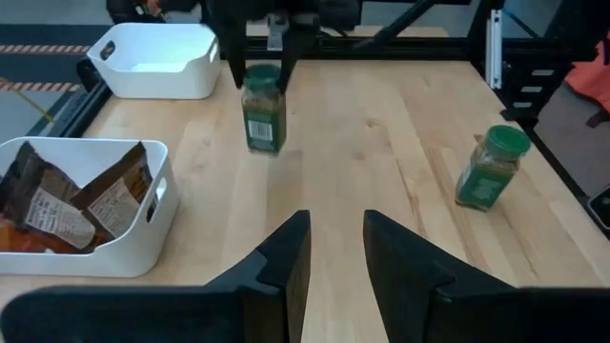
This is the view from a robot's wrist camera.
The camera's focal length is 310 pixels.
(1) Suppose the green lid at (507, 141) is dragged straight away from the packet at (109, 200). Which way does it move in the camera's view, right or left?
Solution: right
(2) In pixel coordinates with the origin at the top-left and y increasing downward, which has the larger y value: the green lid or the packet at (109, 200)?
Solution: the packet
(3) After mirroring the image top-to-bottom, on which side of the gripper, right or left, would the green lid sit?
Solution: right
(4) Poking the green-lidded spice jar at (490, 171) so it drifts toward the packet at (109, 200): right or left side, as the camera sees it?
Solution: right
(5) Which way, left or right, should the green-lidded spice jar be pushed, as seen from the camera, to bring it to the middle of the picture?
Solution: left
